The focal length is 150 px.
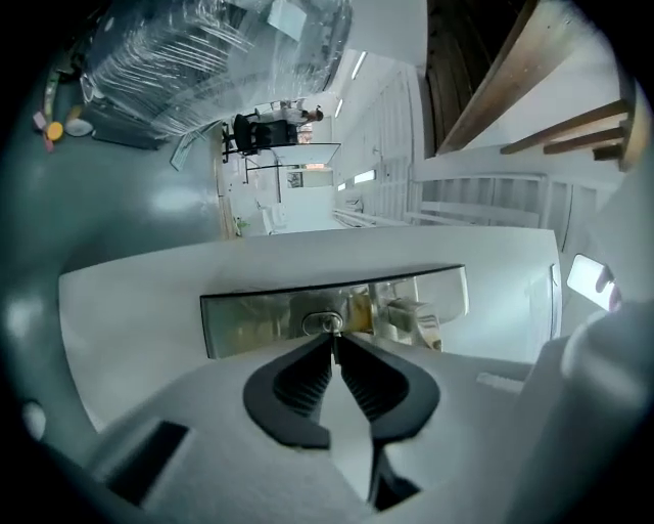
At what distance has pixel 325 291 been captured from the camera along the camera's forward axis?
13.2cm

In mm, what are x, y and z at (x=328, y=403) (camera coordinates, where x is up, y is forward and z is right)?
(-155, 131, -1)

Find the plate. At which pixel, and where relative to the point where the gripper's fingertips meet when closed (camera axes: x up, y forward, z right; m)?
(255,319), offset (0.000, 0.015, -0.074)

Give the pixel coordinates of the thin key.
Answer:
(336, 353)

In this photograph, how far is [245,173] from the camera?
2.613m

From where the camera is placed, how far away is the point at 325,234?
14.7cm

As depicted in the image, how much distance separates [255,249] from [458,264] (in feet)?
0.783

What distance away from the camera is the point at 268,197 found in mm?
3768

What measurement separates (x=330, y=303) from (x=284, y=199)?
4562 mm

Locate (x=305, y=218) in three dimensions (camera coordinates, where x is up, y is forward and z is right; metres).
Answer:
(1.206, 4.332, -0.707)

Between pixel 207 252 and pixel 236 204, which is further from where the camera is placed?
pixel 236 204

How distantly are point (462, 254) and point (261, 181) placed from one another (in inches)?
172.39

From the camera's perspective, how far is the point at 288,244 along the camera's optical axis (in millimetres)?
140

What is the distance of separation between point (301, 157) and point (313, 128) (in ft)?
11.404

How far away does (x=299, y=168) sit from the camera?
14.088 feet

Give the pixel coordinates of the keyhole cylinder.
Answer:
(325,323)

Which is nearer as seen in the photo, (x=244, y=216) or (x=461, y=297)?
(x=461, y=297)

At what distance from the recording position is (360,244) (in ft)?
0.488

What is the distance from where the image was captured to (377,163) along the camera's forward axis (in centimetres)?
251.2

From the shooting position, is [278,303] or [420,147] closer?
[278,303]
